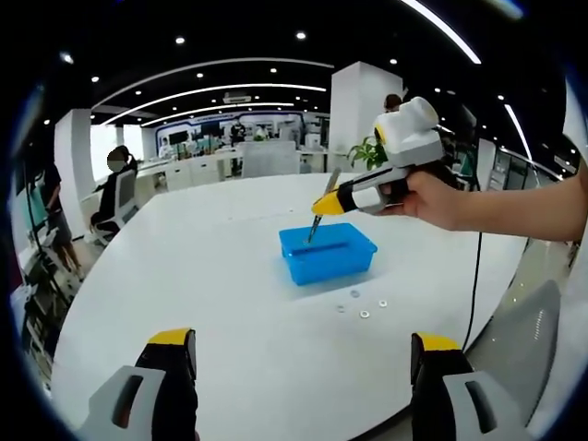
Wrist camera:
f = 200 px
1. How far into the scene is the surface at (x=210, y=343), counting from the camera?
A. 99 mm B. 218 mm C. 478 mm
B. 218 mm
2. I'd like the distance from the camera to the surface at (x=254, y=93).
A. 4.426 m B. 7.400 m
A. 4.426 m
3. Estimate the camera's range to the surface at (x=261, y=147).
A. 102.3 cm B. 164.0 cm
B. 164.0 cm
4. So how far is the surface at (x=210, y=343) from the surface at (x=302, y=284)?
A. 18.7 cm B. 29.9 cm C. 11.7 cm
A. 18.7 cm
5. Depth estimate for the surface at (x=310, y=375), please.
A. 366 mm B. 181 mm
B. 181 mm
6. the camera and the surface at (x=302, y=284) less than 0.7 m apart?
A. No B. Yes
B. Yes
